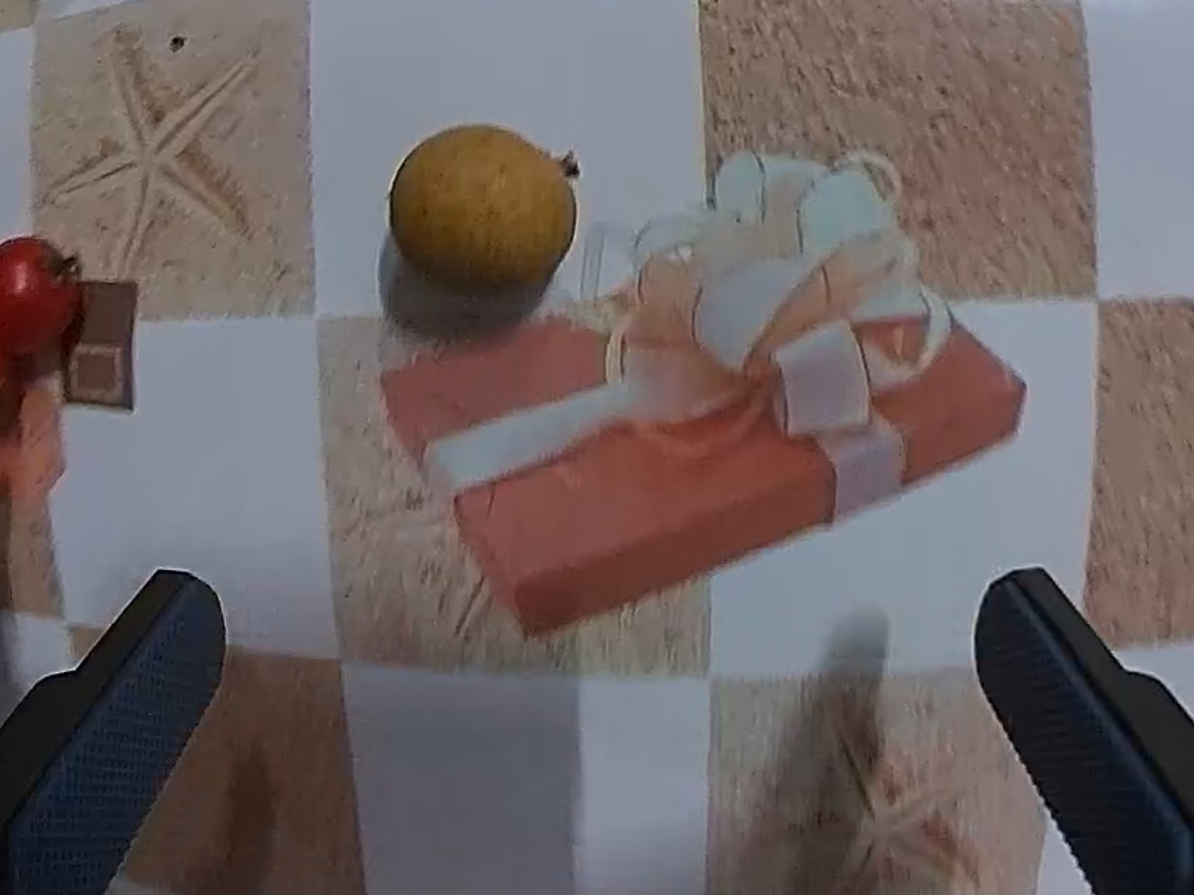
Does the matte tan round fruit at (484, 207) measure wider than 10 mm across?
Yes.
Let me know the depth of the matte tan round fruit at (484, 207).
122 mm.
